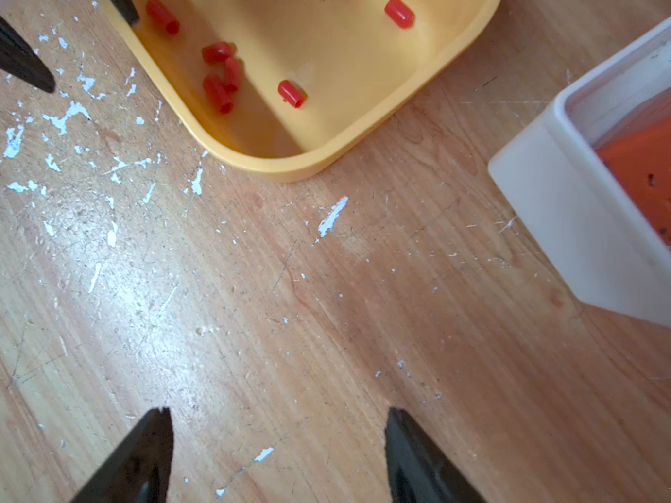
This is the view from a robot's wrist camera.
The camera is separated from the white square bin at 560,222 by 7.1 in.
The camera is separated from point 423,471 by 3.0 in.
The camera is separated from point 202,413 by 7.5 in.
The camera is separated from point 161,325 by 7.6 in.
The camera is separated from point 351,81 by 8.3 in.
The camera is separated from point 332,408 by 7.8 in.
